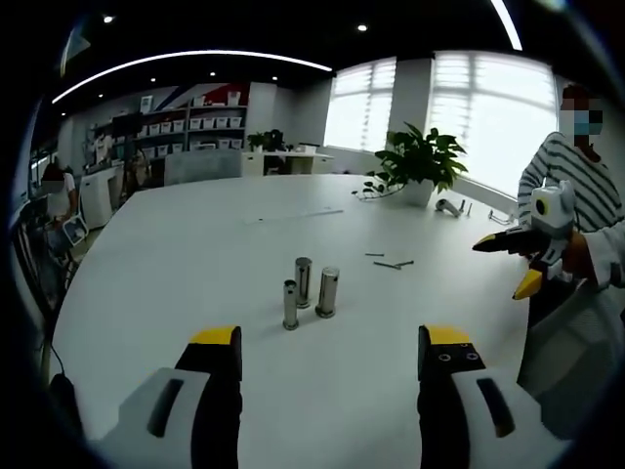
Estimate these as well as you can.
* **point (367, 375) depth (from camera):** 17.1 cm
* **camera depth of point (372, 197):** 83.8 cm
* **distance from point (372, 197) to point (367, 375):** 74.9 cm
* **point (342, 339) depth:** 21.2 cm
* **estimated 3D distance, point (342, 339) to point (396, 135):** 85.4 cm
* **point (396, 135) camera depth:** 78.7 cm
